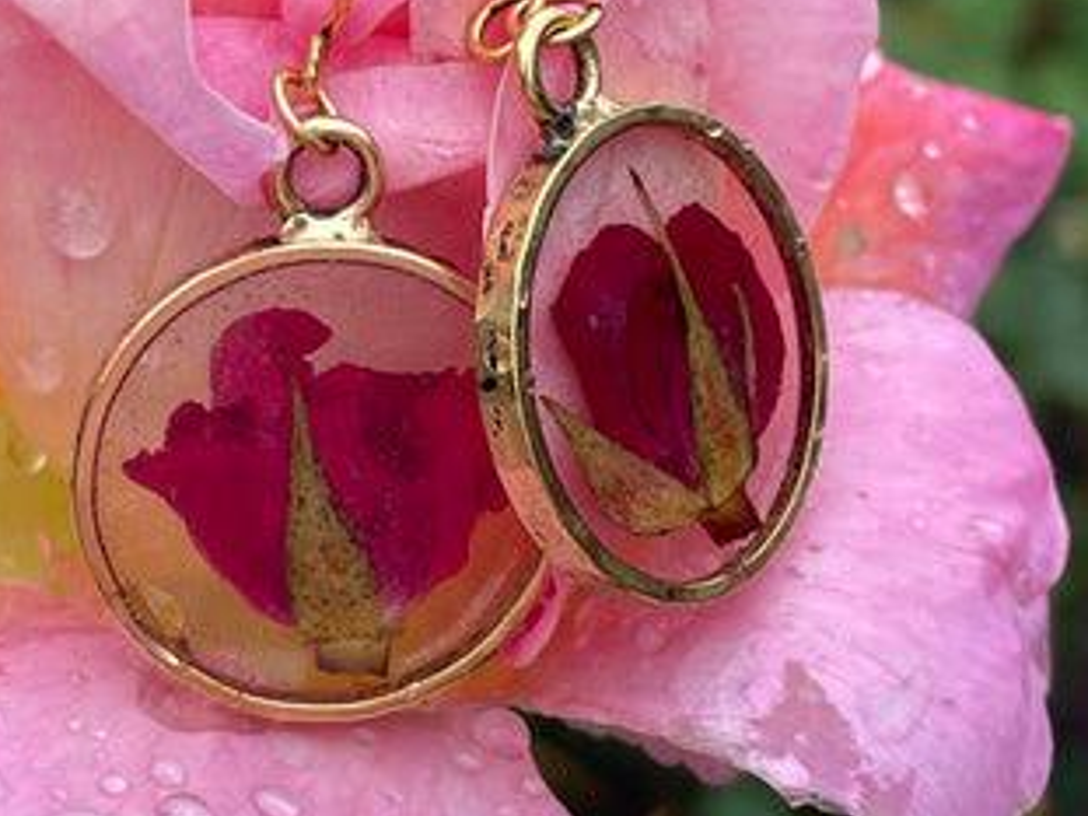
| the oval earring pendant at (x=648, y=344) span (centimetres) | 2.5 |
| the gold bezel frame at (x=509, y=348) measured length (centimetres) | 2.2 |
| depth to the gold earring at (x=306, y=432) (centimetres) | 17.4 |
